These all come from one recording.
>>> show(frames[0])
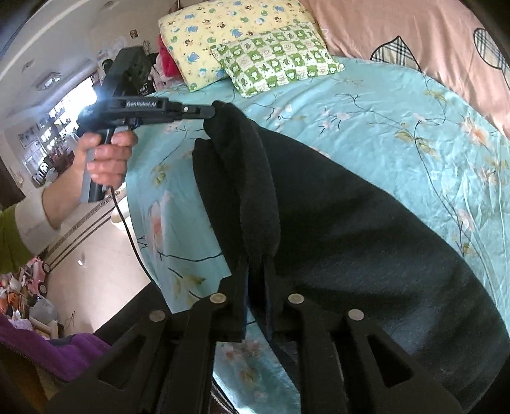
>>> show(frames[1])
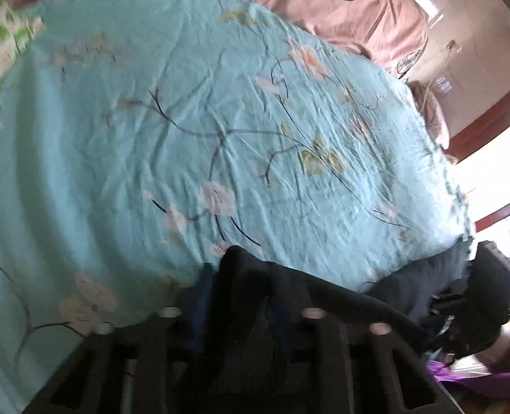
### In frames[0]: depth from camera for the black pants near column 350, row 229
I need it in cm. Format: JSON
{"result_cm": 14}

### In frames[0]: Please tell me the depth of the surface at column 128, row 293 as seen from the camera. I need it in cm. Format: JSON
{"result_cm": 102}

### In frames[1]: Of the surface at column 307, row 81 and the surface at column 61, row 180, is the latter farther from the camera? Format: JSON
{"result": false}

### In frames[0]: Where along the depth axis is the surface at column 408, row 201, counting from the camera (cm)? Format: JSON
{"result_cm": 17}

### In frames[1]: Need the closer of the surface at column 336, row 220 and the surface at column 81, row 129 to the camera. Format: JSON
{"result": "surface at column 81, row 129"}

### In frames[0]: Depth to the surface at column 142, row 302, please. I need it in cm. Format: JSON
{"result_cm": 27}

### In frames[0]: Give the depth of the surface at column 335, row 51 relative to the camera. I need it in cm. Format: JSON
{"result_cm": 47}

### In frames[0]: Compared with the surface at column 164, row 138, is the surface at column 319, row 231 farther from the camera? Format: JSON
{"result": false}

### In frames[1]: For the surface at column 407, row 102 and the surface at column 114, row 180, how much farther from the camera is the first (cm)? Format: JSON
{"result_cm": 44}

